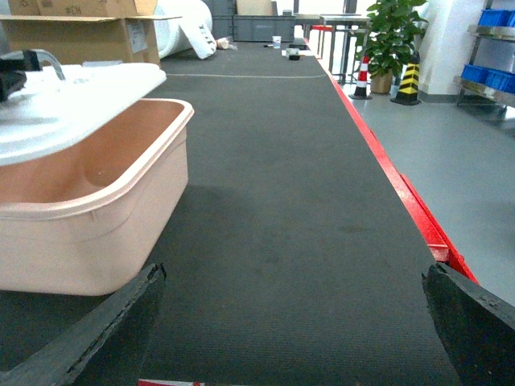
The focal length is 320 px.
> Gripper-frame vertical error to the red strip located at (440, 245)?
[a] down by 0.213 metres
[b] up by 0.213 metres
a
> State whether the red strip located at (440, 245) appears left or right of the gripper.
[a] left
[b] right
b
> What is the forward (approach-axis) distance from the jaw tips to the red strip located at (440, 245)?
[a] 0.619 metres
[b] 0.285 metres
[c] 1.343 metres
b
